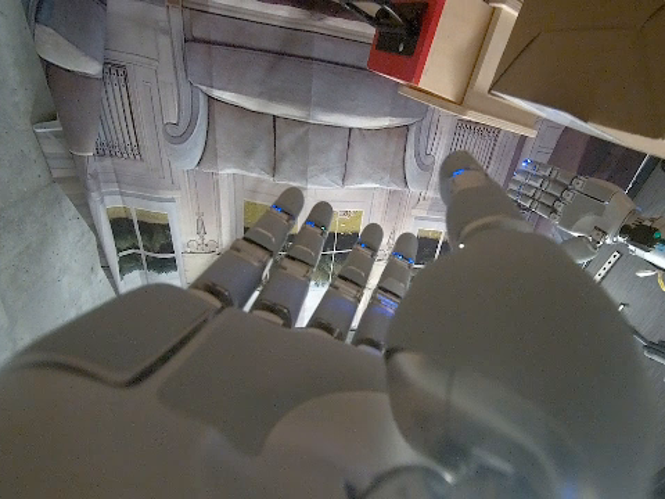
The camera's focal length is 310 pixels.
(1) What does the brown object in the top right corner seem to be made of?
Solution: Cardboard or brown paper
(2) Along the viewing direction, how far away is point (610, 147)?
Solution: 0.917 m
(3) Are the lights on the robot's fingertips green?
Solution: No, they are blue.
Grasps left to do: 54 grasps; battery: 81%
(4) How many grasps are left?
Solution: 54 grasps
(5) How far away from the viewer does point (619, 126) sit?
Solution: 0.140 m
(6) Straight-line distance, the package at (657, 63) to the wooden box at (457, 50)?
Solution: 0.229 m
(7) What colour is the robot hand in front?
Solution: The robot hand is grey.
